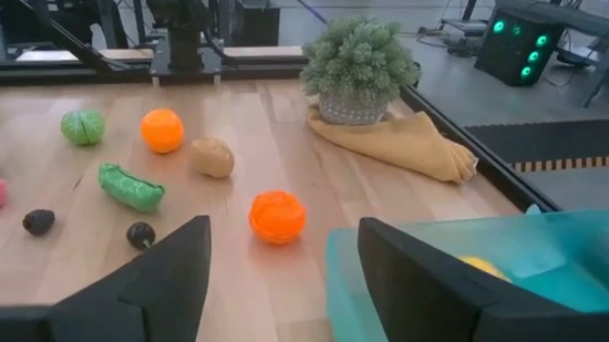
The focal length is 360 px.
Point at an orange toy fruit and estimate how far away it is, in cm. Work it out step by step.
Location: (276, 216)
Edges: (251, 204), (302, 230)
Size in pixels = √((302 - 251)² + (230 - 204)²) = 57 px
Real size ≈ 5.1 cm
Depth = focal length · real size / size in pixels = 360 · 5.1 / 57 = 32.2 cm
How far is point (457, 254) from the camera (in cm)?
28.9
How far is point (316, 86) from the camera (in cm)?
46.3
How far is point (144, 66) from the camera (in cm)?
63.9
